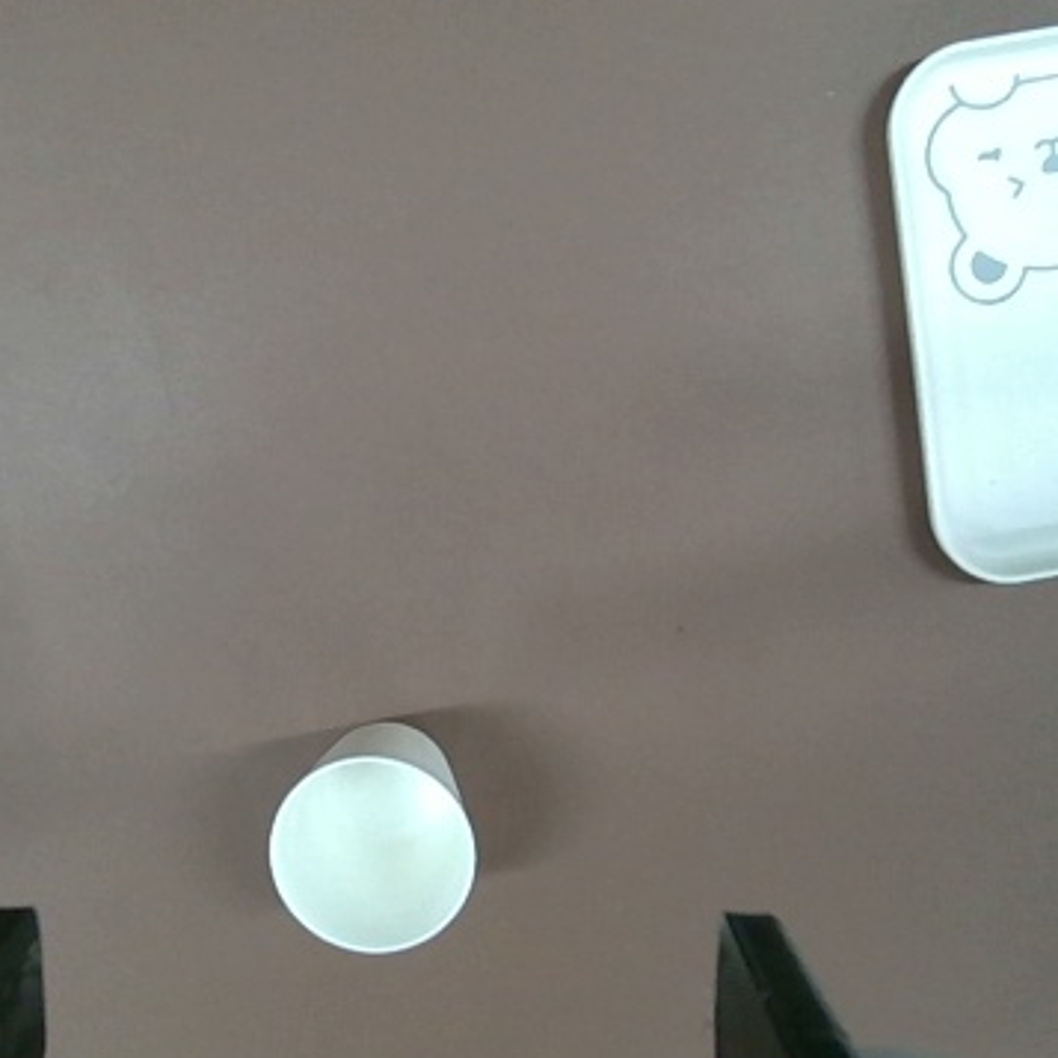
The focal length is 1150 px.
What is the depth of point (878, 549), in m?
0.49
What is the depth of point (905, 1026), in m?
0.52
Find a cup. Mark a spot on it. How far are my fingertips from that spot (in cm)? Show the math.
Where the fingertips would meet: at (378, 974), depth ≈ 16.4 cm
Cup: at (345, 852), depth ≈ 48.4 cm
Forward = object depth - fingertip depth = 48.4 - 16.4 = 32.0 cm
Right of the fingertips ≈ -3.4 cm
Down from the fingertips ≈ 6.9 cm
Straight-line distance = sqrt(forward^2 + right^2 + down^2) = sqrt(32.0^2 + (-3.4)^2 + 6.9^2) = 32.9 cm
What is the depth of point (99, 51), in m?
0.47
